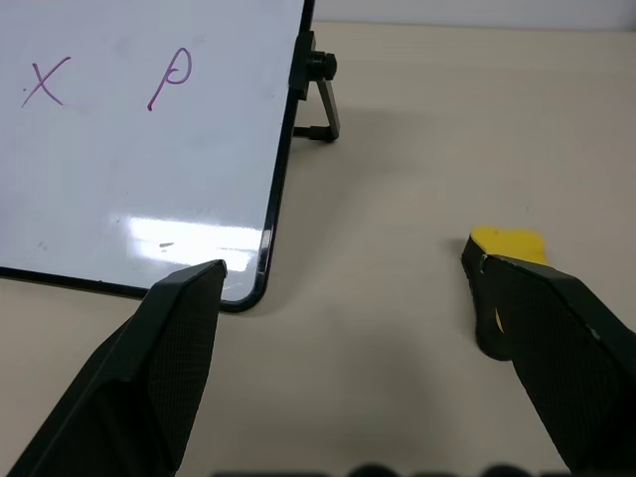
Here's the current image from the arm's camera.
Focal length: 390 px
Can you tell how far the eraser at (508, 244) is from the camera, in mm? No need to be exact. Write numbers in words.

two hundred millimetres

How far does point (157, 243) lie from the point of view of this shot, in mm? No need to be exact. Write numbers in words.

one hundred ninety millimetres

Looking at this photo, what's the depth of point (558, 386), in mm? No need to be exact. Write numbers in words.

seventy-two millimetres

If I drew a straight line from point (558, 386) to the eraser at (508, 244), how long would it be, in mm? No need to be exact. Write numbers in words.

one hundred forty-one millimetres

